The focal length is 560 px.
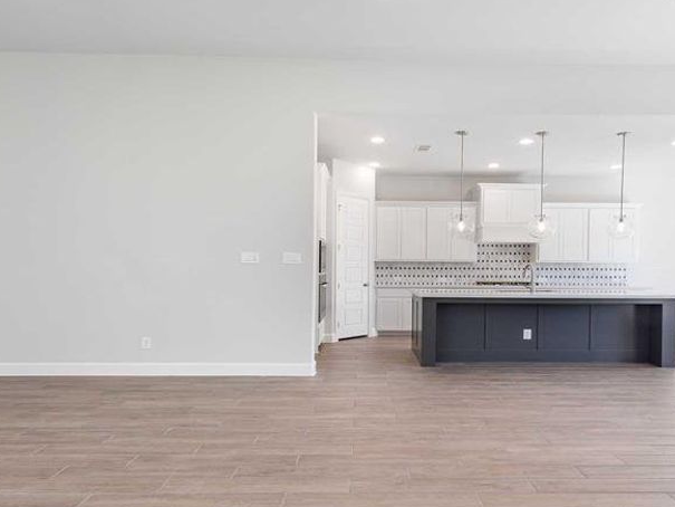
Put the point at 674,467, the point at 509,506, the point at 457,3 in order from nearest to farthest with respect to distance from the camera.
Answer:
the point at 509,506, the point at 674,467, the point at 457,3

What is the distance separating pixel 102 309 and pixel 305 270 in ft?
6.30

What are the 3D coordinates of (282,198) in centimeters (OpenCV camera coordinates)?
(-50, -51, 538)

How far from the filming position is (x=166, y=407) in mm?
4105

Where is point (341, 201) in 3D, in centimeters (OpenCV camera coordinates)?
(8, -72, 799)

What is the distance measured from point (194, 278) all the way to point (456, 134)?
10.9 ft

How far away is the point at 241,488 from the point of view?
2551mm

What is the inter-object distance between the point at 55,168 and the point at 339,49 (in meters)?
2.84

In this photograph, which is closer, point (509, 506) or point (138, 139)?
point (509, 506)

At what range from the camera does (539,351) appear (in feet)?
20.0

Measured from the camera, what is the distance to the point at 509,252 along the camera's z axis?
919cm

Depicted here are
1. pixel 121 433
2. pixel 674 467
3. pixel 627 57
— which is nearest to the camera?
pixel 674 467

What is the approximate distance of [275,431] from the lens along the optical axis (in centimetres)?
347

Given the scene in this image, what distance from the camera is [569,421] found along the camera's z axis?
11.9 feet

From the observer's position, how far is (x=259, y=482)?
2617mm

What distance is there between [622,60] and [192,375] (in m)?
4.93

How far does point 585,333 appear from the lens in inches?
240

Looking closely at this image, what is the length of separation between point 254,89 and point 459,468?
3.95 meters

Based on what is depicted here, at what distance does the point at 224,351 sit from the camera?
5.36 m

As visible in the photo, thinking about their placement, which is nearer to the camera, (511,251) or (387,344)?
(387,344)

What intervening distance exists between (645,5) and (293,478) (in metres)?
4.03

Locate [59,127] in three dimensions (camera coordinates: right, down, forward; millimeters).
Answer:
(-2554, -1152, 5454)

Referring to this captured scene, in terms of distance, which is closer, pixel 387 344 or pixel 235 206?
pixel 235 206
